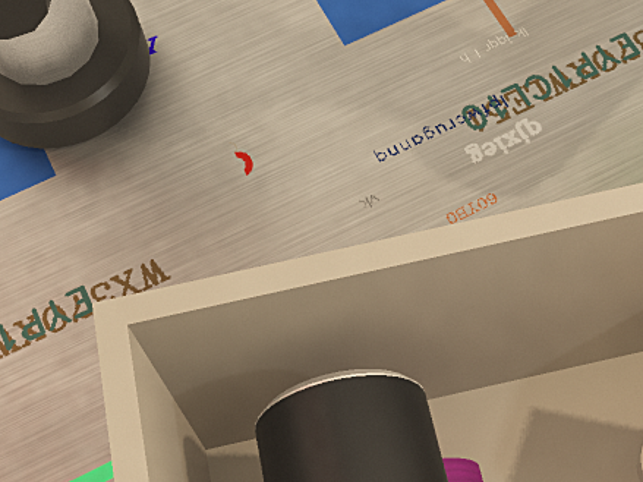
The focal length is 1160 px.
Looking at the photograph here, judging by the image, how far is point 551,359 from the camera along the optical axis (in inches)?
22.94

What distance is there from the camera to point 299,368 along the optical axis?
525 mm

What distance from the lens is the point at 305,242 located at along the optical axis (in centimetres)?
65.0

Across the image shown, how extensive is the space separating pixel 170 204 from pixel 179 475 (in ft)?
0.703

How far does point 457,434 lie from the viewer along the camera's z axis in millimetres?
589

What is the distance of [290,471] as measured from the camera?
45.3 centimetres

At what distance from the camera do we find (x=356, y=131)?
0.680m

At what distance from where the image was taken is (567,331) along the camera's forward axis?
0.552 metres

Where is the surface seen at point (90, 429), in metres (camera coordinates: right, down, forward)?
(-0.121, 0.099, 0.612)

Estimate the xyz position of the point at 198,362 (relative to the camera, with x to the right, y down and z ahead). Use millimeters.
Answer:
(-52, 52, 496)

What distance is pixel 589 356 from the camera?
591 mm

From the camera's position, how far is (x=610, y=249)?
47.8 cm

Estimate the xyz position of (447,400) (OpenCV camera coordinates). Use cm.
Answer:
(6.5, 8.3, 59.8)

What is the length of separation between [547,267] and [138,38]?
313mm
